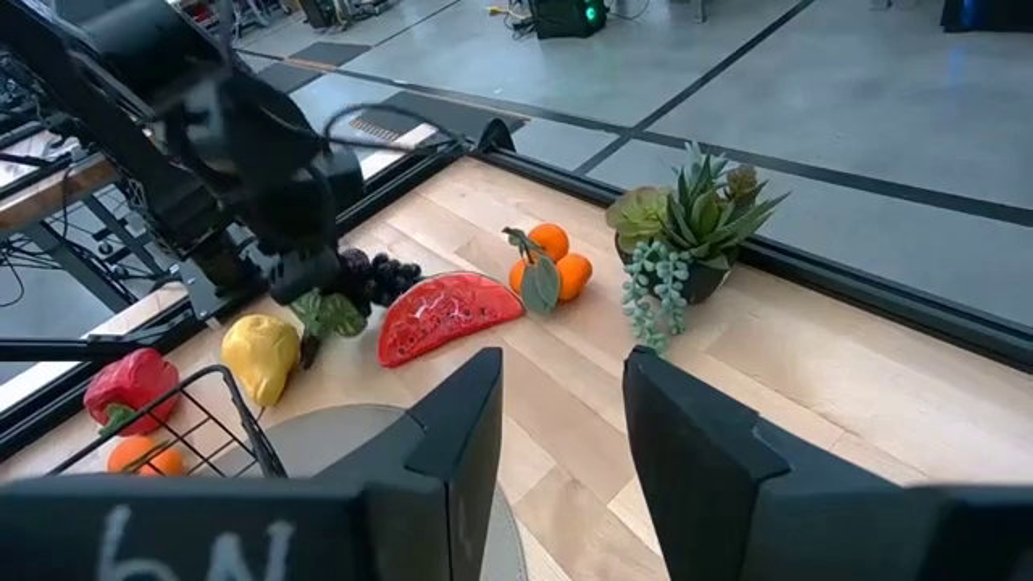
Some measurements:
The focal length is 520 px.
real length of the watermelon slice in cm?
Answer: Roughly 13 cm
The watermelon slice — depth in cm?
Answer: Roughly 51 cm
